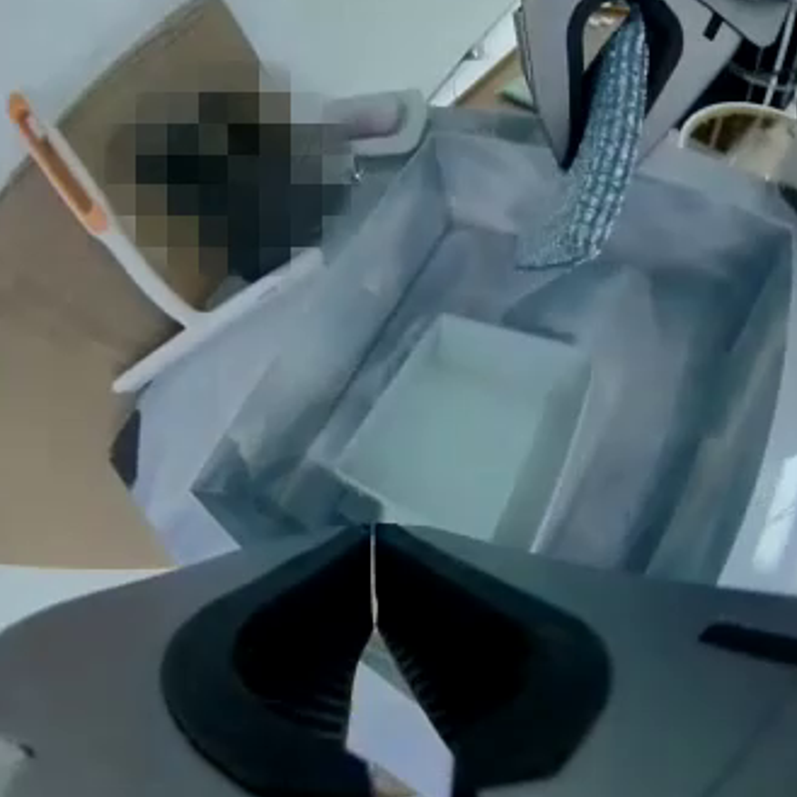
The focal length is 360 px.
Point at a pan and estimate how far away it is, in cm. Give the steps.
Pixel: (471, 437)
Opposite edges: (381, 398), (563, 466)
Apparent span = √((563 - 381)² + (466 - 398)²) = 194 px
True span ≈ 16.5 cm
Depth = focal length · true span / apparent span = 360 · 16.5 / 194 = 30.6 cm
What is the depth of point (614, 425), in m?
0.28
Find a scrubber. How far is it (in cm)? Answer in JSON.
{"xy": [599, 153], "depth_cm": 12.7}
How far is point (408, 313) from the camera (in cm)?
41.9
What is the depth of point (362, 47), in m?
0.42
